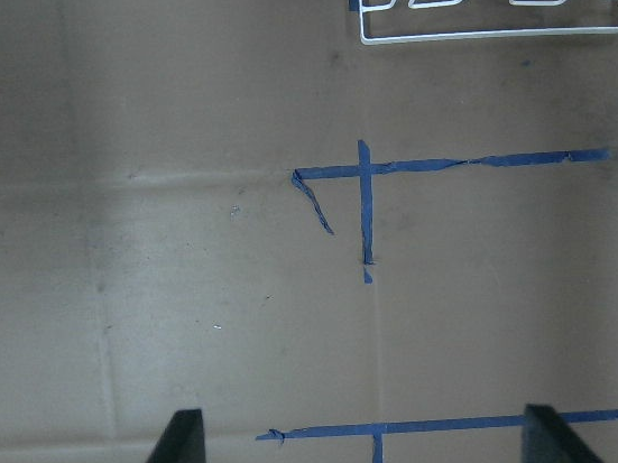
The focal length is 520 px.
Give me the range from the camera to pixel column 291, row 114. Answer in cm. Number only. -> 45.7
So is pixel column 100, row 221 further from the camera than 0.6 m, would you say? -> No
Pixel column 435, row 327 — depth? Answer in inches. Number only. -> 18.6
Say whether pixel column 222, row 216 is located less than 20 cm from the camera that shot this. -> No
